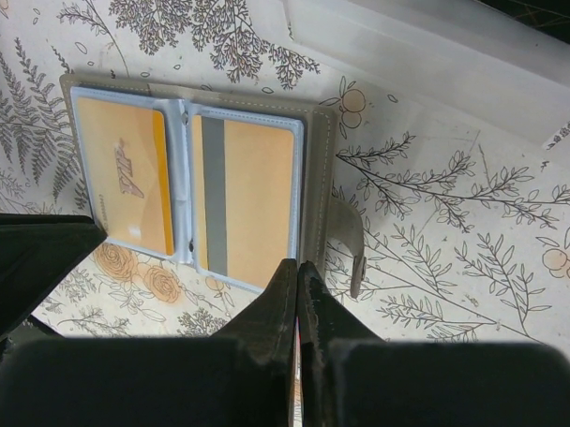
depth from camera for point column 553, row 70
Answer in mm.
136 millimetres

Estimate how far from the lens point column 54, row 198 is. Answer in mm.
279 millimetres

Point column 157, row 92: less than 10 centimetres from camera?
No

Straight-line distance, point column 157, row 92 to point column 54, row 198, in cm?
12.6 centimetres

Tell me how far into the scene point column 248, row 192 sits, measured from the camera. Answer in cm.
19.5 centimetres

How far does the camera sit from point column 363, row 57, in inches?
5.1 inches

